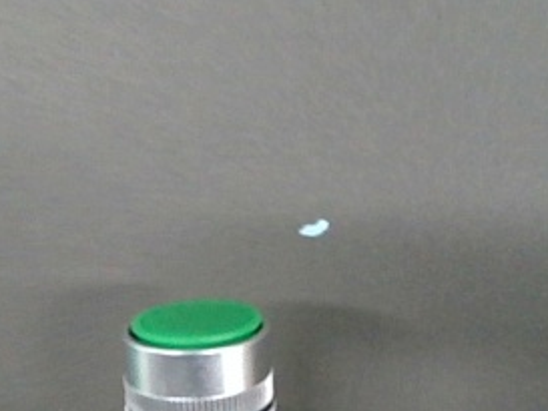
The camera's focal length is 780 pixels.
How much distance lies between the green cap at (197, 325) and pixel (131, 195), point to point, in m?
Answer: 0.057 metres
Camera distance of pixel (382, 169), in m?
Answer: 0.191 metres
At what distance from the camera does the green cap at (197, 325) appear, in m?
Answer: 0.147 metres
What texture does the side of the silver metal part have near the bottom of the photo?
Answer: It has a band of fine vertical ridges.
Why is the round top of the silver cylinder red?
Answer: The round top isn't red; it is green.
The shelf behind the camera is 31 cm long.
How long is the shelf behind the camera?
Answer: 31 cm
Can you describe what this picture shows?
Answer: A silver cylindrical object with a round green top sits at the bottom of the view against a plain grey surface with a small pale blue mark on it.
